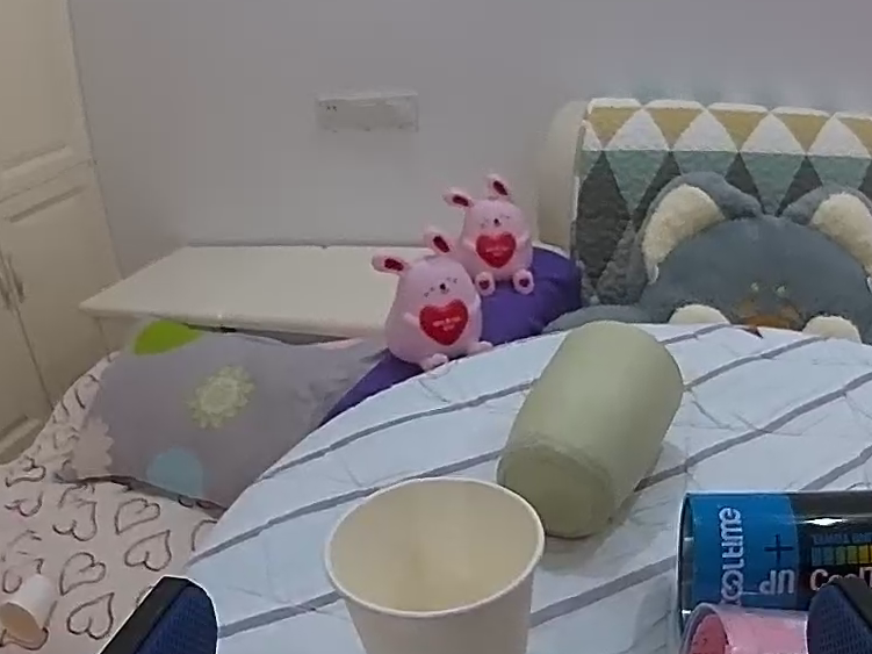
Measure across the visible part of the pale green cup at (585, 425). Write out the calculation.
Real span ≈ 7.4 cm
Edges: (527, 395), (655, 463)
Span in the image = √((655 - 527)² + (463 - 395)²) = 145 px
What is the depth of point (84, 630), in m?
0.827
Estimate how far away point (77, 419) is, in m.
1.284
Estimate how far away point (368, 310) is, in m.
1.238
